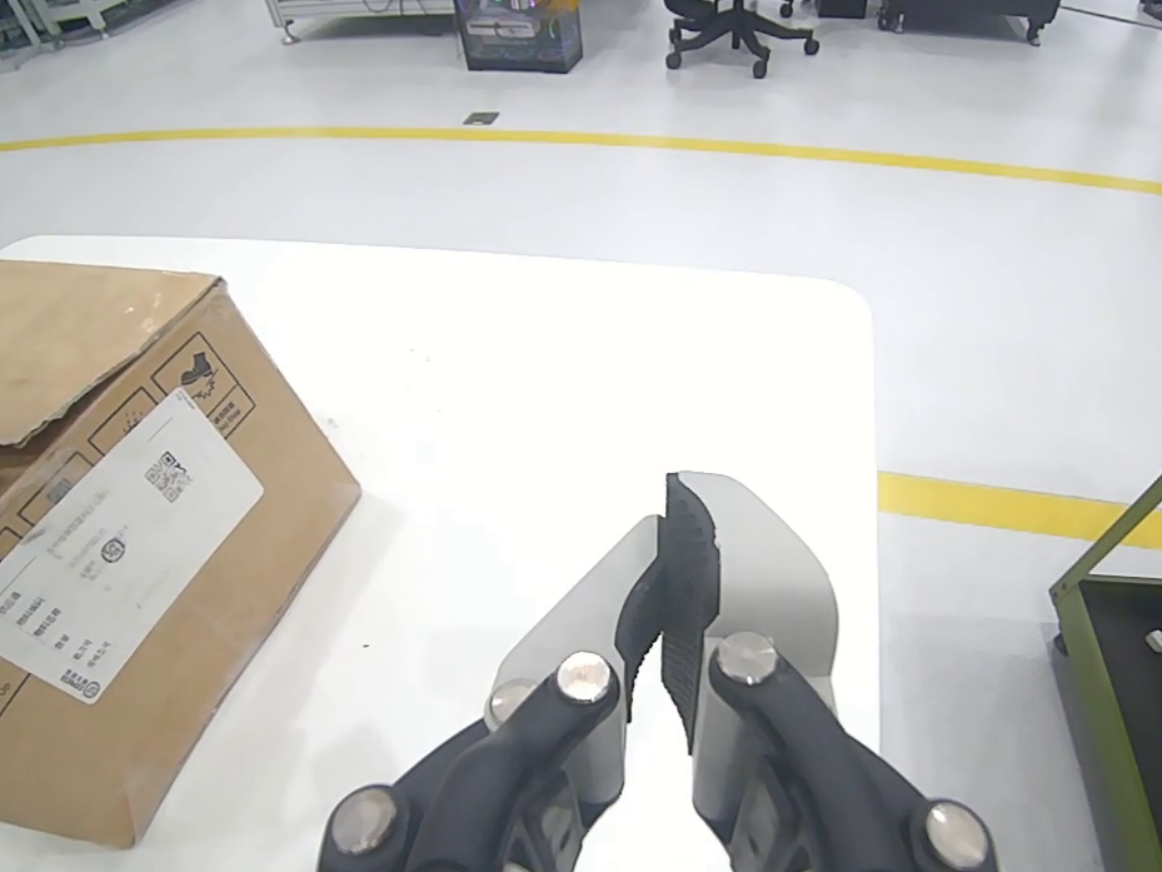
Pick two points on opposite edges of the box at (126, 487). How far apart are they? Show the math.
True size ≈ 28.8 cm
Edge pixels: (126, 270), (126, 845)
Apparent size = 845 - 270 = 575 px
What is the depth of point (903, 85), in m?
2.388
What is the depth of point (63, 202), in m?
2.023
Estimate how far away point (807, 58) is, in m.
2.559
